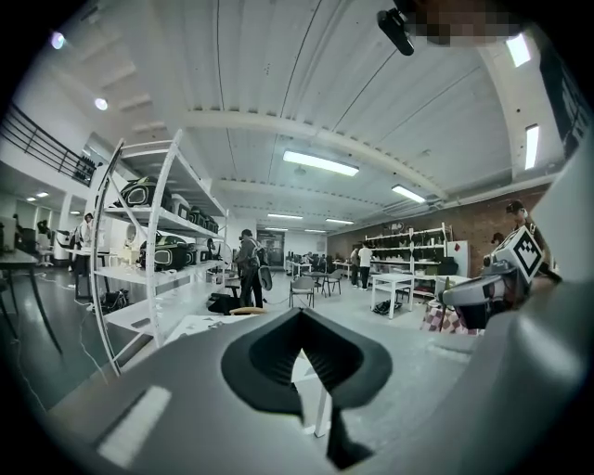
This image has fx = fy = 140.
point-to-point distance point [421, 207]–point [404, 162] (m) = 2.12
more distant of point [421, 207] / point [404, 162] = point [421, 207]
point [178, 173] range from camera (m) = 0.88
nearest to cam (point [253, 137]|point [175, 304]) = point [175, 304]
